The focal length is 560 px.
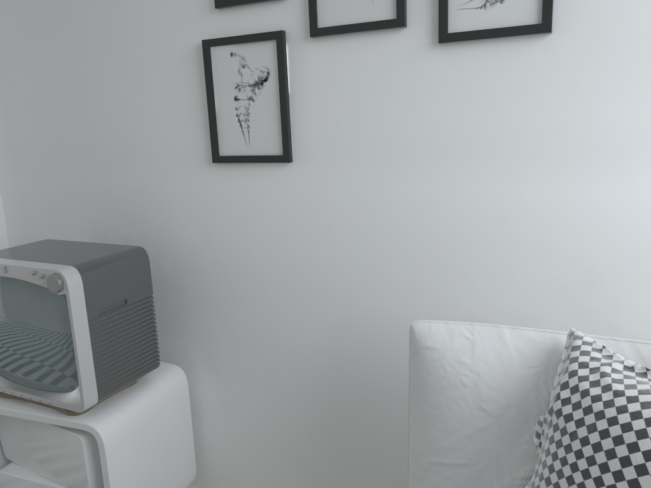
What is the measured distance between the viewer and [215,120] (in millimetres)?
1448

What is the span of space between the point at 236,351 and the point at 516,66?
3.37ft

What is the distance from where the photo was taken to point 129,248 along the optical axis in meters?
1.46

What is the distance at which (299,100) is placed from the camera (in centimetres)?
135

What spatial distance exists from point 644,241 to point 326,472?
3.25 feet

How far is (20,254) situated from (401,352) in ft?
3.26

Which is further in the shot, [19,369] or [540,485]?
[19,369]

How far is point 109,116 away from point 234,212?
49 cm

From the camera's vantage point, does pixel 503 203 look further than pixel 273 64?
No

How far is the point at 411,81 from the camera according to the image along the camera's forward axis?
122cm

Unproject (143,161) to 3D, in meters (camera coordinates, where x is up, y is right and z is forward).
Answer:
(0.23, -0.51, 1.60)

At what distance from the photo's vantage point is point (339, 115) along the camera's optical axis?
4.30 feet

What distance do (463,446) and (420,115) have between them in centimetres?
68

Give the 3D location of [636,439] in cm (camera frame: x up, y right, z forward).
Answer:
(-25, 39, 71)

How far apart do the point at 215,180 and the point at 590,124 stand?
91cm

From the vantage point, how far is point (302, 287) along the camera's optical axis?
145cm

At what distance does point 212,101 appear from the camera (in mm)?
1436

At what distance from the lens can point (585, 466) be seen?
0.75m

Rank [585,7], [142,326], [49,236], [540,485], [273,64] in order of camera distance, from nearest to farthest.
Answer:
[540,485] < [585,7] < [273,64] < [142,326] < [49,236]

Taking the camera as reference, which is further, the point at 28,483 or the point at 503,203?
the point at 28,483

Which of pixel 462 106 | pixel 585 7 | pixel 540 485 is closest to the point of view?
pixel 540 485

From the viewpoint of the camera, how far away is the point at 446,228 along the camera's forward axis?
1255 mm

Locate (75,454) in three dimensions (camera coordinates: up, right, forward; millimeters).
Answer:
(-512, -610, 1375)
